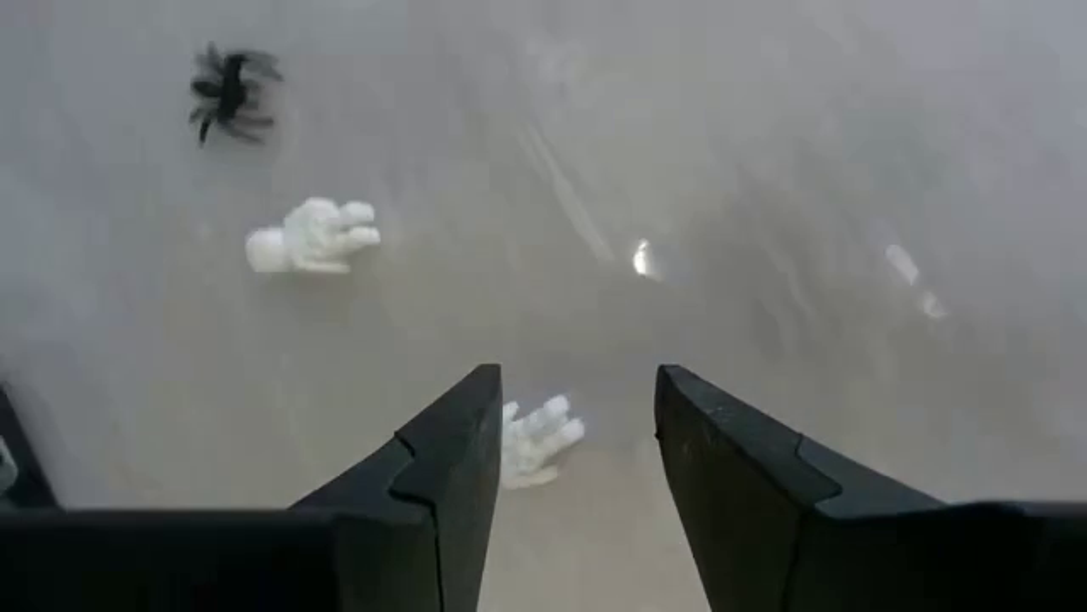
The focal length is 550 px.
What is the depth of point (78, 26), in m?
0.170
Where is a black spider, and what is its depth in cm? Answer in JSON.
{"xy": [228, 92], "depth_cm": 15.2}
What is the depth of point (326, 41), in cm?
14.1
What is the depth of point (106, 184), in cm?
17.1
